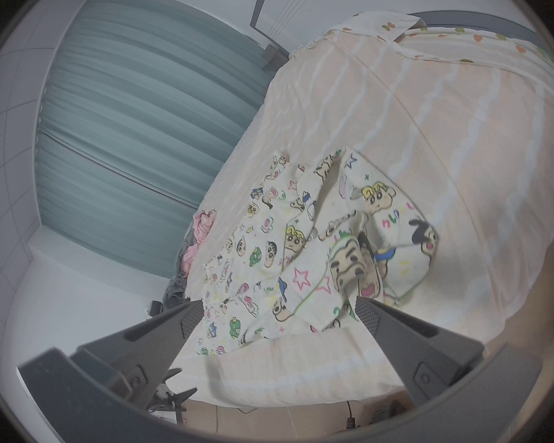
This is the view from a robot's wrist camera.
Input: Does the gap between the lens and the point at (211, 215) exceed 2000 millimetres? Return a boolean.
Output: False
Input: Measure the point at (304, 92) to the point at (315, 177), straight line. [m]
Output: Approximately 0.293 metres.
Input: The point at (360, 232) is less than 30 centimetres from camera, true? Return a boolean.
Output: True
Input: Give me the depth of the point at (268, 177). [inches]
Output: Estimated at 14.0 inches.
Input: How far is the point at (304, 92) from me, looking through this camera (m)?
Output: Looks like 0.358 metres.
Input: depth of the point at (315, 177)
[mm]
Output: 248 millimetres, roughly.
